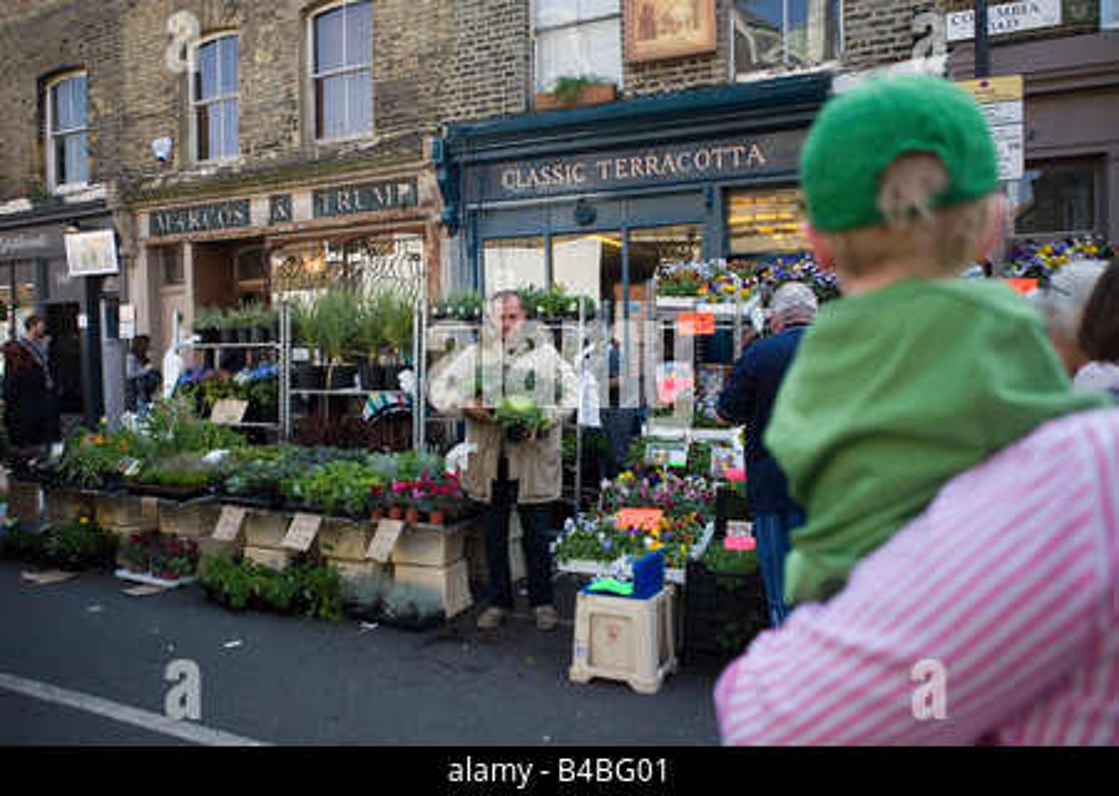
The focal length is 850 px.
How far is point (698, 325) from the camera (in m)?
6.996
